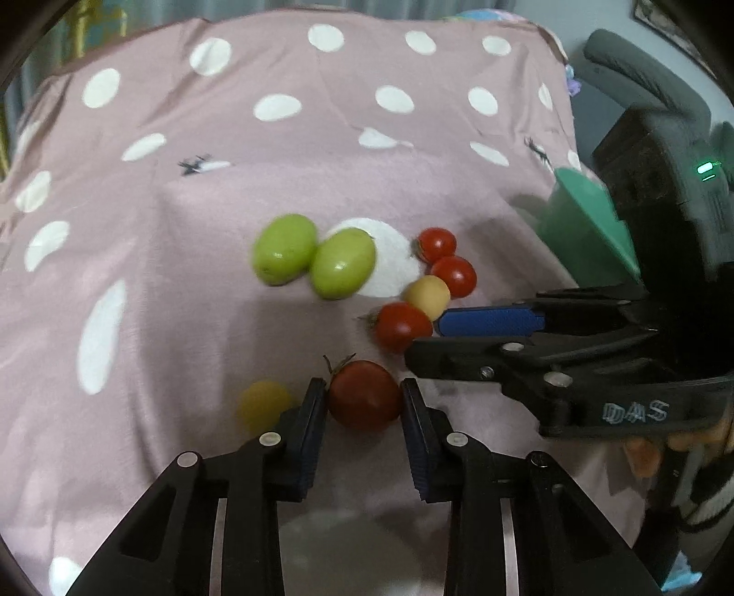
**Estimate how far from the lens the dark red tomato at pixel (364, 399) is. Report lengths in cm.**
Maybe 11 centimeters.

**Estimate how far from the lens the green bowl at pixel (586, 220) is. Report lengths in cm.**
Maybe 15 centimeters.

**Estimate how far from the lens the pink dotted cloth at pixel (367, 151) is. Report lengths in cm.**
Maybe 23 centimeters.

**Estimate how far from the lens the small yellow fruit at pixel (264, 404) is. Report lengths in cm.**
Maybe 12 centimeters.

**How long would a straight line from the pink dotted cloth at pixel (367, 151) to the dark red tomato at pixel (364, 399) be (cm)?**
Roughly 22 centimeters in a straight line.

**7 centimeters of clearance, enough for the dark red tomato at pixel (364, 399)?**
Yep

